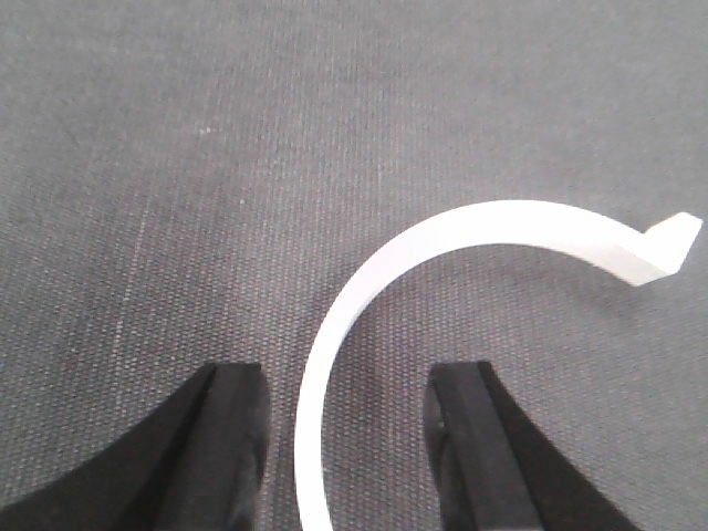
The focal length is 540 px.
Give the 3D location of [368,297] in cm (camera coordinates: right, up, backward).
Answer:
(0.9, -1.7, -17.5)

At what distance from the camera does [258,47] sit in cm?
23.1

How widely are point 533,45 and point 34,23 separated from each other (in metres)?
0.214

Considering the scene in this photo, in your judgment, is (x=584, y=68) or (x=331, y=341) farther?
(x=584, y=68)

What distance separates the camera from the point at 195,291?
0.187m

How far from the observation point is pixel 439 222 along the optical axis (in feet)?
0.593

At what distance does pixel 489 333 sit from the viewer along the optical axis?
193mm

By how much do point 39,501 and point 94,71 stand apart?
0.604 feet

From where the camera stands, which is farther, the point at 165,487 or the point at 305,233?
the point at 305,233

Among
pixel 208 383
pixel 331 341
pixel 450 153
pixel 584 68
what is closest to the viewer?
pixel 208 383

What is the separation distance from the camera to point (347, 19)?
0.243 meters

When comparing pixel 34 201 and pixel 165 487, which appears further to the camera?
pixel 34 201

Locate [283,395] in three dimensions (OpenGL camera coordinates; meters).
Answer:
(-0.018, -0.049, -0.177)

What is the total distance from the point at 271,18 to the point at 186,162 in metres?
0.080

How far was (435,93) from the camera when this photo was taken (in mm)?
233

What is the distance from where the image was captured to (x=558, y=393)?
0.188 m

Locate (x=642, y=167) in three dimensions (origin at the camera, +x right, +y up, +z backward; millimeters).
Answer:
(127, 32, -230)

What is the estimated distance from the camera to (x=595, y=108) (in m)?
0.240

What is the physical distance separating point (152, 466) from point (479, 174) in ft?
0.579

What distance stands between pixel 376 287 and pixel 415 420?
0.150 ft

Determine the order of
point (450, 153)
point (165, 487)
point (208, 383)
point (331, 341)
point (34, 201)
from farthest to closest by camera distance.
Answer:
point (450, 153) > point (34, 201) > point (331, 341) > point (208, 383) > point (165, 487)

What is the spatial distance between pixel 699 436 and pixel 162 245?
197mm

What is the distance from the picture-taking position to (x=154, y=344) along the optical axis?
178 mm
